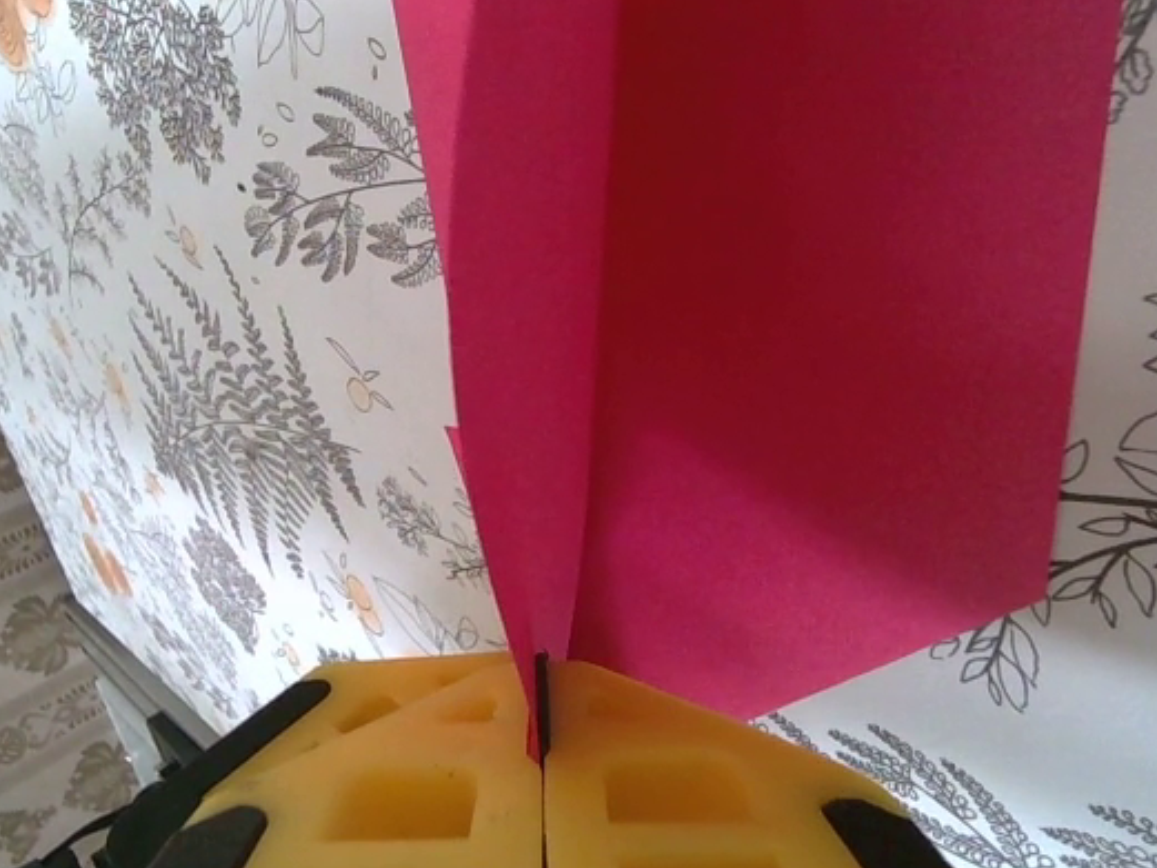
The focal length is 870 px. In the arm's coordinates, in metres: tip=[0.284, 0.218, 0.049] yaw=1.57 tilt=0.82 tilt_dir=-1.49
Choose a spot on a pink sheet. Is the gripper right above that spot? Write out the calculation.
Pink sheet: at (762, 101)
Where the gripper would land: (721, 562)
Error right in the picture ≈ -0.003 m
Error up in the picture ≈ 0.058 m
Picture right, in the arm's axes = (cos(yaw), sin(yaw)) = (cos(1.57), sin(1.57)) = (0.001, 1.000)
Picture up, in the arm's axes = (-sin(yaw), cos(yaw)) = (-1.000, 0.001)
Move = error right × picture right + error up × picture up = -0.003 × (0.001, 1.000) + 0.058 × (-1.000, 0.001) = (-0.058, -0.003) m
New position = tip + move = (0.284, 0.218) + (-0.058, -0.003) = (0.226, 0.215) m
Distance to move = √((-0.058)² + (-0.003)²) = 0.058 m
Lined up (within 0.02 m)? 0.058 ≥ 0.02, so no
